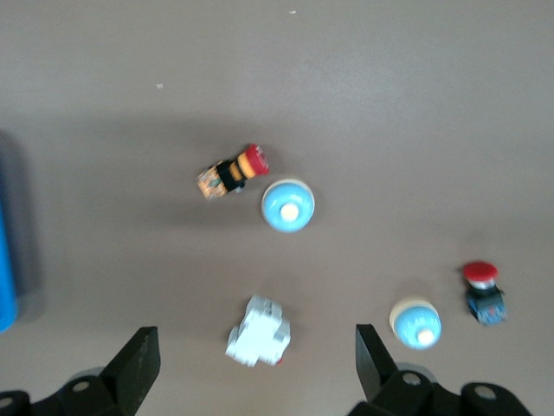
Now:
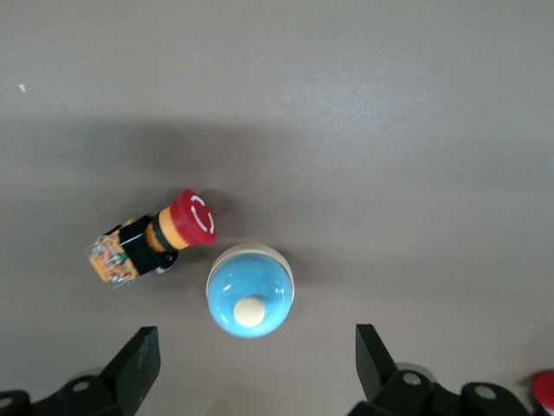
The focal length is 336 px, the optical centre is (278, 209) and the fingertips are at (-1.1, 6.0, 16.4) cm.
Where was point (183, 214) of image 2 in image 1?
[251, 157]
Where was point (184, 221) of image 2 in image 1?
[252, 161]
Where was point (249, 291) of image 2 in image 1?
[289, 201]
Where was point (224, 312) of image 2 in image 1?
[273, 213]
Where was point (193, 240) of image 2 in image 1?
[257, 172]
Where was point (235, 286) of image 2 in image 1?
[280, 199]
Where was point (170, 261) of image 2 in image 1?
[244, 183]
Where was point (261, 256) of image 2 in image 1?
[295, 183]
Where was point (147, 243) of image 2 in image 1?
[231, 174]
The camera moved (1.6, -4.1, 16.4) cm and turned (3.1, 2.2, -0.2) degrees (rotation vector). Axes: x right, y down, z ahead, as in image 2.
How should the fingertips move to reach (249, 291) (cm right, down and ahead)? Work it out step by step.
Match in image 1: (289, 201)
Lens distortion: small
Without the rotation = (289, 201) rotated by (-3.1, -2.2, 0.2) degrees = (276, 219)
Shift in y = 219 - 291 = -72 px
Pixels from centre = 219 - 209 = 10 px
Depth = (focal length · move down - pixels from centre · move ahead) / shift = (336 · (-4.1) - 10 · 16.4) / (-72) = (-1377.6 - 164) / (-72) = -1541.6 / (-72) = 21.4 cm
Right of the camera = (x - centre x) · depth / focal length = (249 - 278) · 21.4 / 336 = -1.8 cm
Down from the camera = (y - centre y) · depth / focal length = (291 - 209) · 21.4 / 336 = 5.2 cm
From the fingertips = (right, down, depth) - fingertips = (-1.8, 5.2, 21.4) - (-1.1, 6.0, 16.4) = (-0.7, -0.8, 5.0) cm
Would closing now pinch that exact spot? no
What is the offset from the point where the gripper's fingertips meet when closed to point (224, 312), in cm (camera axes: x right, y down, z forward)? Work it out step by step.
Match in image 1: (273, 213)
Lens distortion: small
Without the rotation = (273, 213) rotated by (-3.1, -2.2, 0.2) degrees = (260, 231)
Shift in y = 231 - 312 = -81 px
Pixels from centre = 231 - 209 = 22 px
Depth = (focal length · move down - pixels from centre · move ahead) / shift = (336 · (-4.1) - 22 · 16.4) / (-81) = (-1377.6 - 360.8) / (-81) = -1738.4 / (-81) = 21.5 cm
Right of the camera = (x - centre x) · depth / focal length = (224 - 278) · 21.5 / 336 = -3.5 cm
Down from the camera = (y - centre y) · depth / focal length = (312 - 209) · 21.5 / 336 = 6.6 cm
From the fingertips = (right, down, depth) - fingertips = (-3.5, 6.6, 21.5) - (-1.1, 6.0, 16.4) = (-2.4, 0.6, 5.1) cm
Would closing now pinch that exact spot? no
